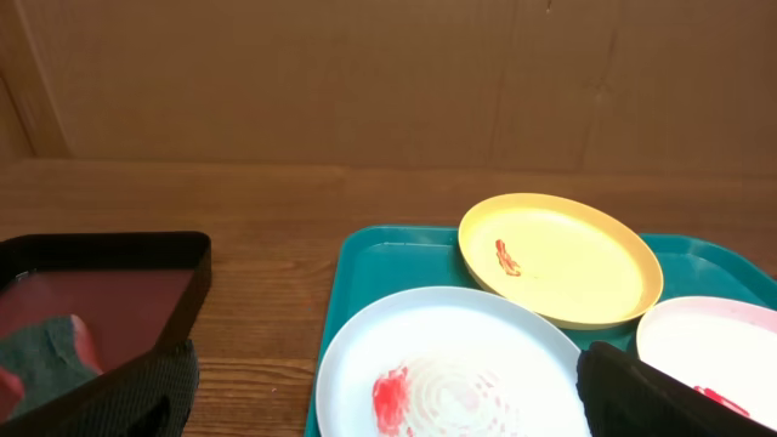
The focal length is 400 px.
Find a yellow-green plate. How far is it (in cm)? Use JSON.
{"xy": [554, 255], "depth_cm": 40.3}
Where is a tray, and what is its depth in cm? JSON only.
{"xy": [397, 259], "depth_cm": 40.6}
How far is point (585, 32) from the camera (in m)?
0.531
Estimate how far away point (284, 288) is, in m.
0.367
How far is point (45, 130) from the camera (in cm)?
61.3
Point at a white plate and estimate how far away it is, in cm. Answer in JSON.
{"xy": [446, 358], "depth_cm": 29.5}
